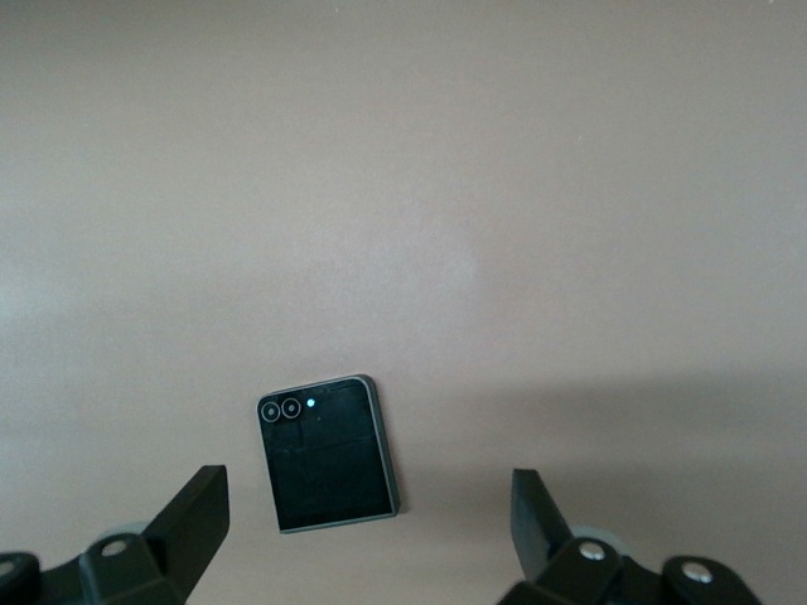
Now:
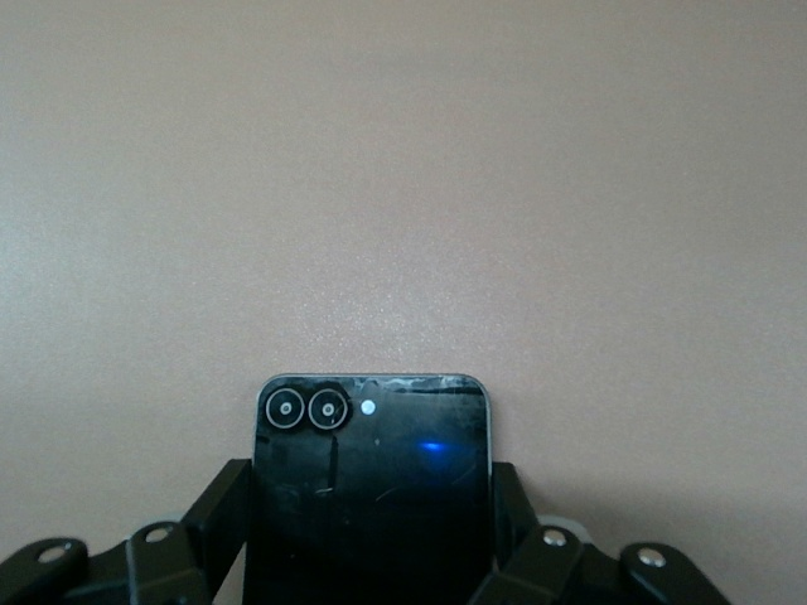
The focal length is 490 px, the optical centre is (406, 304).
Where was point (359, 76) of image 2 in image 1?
[260, 203]
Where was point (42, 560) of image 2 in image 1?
on the gripper
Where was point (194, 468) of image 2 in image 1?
[235, 452]
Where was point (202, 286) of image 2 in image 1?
[208, 354]
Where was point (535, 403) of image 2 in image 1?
[400, 376]
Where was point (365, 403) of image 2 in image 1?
[308, 401]
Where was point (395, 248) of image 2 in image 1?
[307, 308]
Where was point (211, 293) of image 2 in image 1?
[214, 357]
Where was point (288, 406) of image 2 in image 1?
[272, 410]
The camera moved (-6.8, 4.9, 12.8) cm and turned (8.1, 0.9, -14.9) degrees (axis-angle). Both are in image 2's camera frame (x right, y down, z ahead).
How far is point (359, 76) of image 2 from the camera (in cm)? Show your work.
Match in image 1: (260, 203)
Lens distortion: small
Corrected for the turn = (260, 203) rotated by (-8.1, -0.9, 14.9) degrees = (277, 238)
Shift in y = 238 − 76 = 162 px
Pixels from centre = 238 − 304 = -66 px
Depth = (focal length × move down − pixels from centre × move ahead) / shift = (490 × 4.9 − (-66) × 12.8) / 162 = (2401 − (-844.8)) / 162 = 3245.8 / 162 = 20.0 cm
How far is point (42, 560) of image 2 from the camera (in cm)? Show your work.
Match in image 1: it moves with the camera, so can't triangulate
Depth by eye ≈ 9.9 cm
